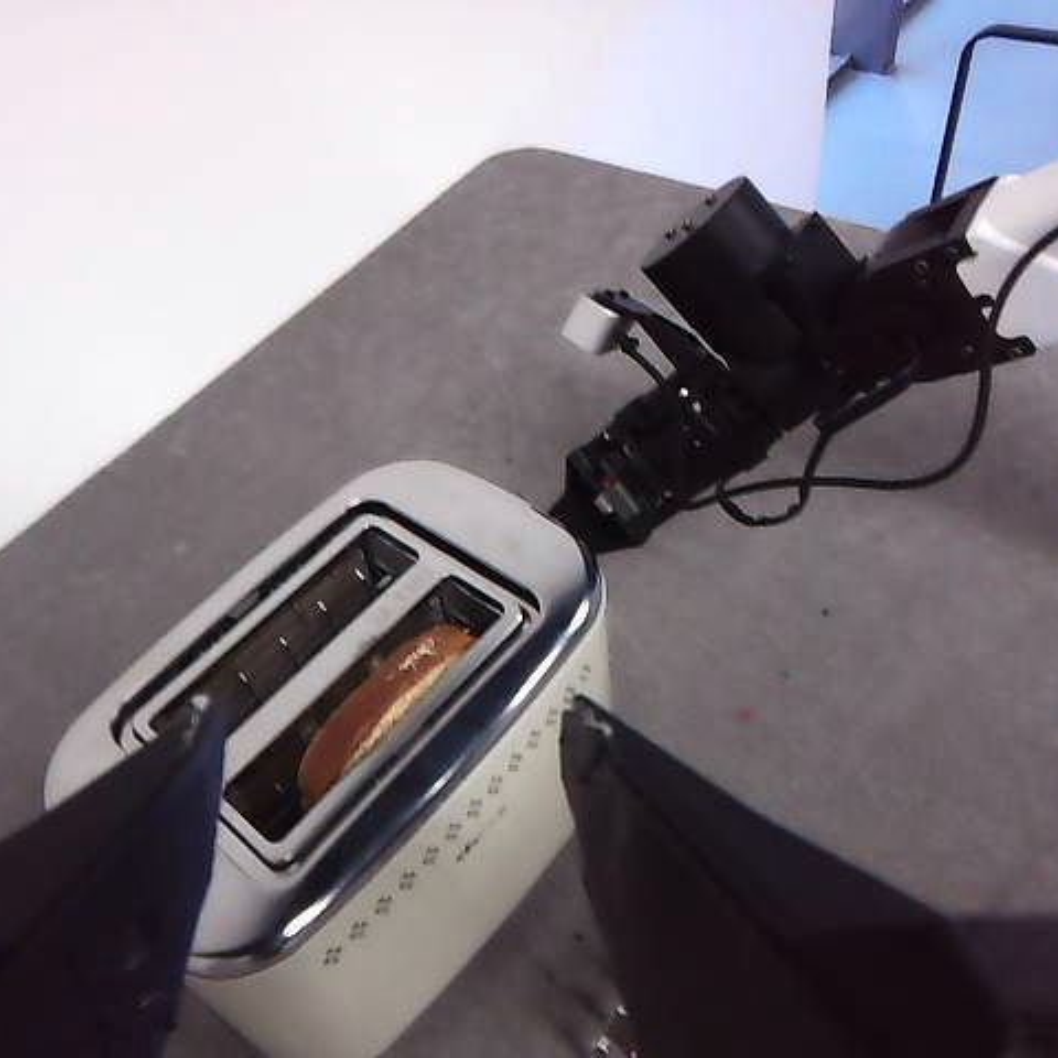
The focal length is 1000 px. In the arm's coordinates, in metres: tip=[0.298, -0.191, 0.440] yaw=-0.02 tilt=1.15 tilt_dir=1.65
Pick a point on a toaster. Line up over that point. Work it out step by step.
Toaster: pixel (402, 929)
Where the gripper would land: below the picture
Offset right in the picture ≈ -0.066 m
Offset up in the picture ≈ 0.112 m
Picture right, in the arm's axes = (cos(yaw), sin(yaw)) = (cos(-0.02), sin(-0.02)) = (1.000, -0.020)
Picture up, in the arm's axes = (-sin(yaw), cos(yaw)) = (0.020, 1.000)
Move = offset right * picture right + offset up * picture up = -0.066 * (1.000, -0.020) + 0.112 * (0.020, 1.000) = (-0.064, 0.113) m
New position = tip + move = (0.298, -0.191) + (-0.064, 0.113) = (0.234, -0.078) m
Distance to move = sqrt((-0.064)^2 + 0.113^2) = 0.130 m
Lined up to begin with (within 0.02 m)? 0.130 >= 0.02, so no
